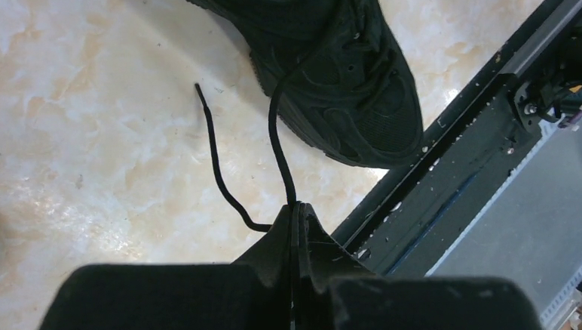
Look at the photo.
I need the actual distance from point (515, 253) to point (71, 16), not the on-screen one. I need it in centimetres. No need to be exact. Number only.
60
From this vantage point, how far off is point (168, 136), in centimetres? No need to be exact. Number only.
24
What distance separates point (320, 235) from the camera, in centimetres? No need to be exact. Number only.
10
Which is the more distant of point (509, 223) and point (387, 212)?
point (509, 223)
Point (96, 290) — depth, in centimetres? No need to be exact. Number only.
3
